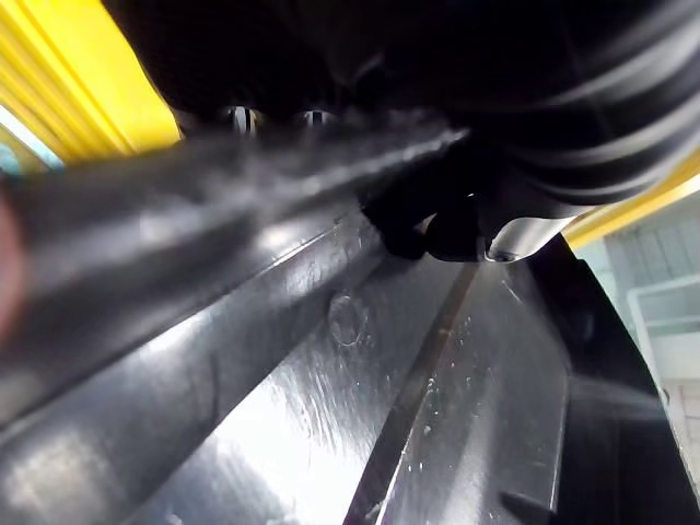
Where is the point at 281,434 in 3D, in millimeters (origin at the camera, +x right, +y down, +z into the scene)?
(-15, 31, 64)

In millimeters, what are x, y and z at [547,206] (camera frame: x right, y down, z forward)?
(40, -14, 68)

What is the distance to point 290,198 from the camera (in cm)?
6.8

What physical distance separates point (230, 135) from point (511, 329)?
149 mm

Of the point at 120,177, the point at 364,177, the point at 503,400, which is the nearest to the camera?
the point at 120,177

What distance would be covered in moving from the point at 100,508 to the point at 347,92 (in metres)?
0.076

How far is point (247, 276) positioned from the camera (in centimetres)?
6.5

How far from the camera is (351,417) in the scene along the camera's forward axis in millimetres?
81

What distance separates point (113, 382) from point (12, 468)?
1.3cm

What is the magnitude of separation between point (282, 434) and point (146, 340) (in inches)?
1.22

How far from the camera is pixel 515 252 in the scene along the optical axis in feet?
0.297

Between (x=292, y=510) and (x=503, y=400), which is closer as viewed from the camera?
(x=292, y=510)

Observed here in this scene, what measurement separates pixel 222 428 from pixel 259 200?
0.042m

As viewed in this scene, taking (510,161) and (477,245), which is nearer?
(510,161)

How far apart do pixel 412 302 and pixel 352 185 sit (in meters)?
0.064

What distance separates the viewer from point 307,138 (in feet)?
0.222

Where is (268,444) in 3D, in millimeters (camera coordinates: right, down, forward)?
(-16, 32, 62)

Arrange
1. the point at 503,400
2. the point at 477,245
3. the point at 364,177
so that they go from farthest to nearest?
1. the point at 503,400
2. the point at 477,245
3. the point at 364,177

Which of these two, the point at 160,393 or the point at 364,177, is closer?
the point at 160,393

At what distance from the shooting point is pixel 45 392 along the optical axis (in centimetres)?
4.1

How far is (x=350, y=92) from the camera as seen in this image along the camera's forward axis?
2.25 inches

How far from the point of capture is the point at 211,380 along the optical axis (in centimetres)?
5.7

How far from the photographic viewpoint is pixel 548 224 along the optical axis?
74mm
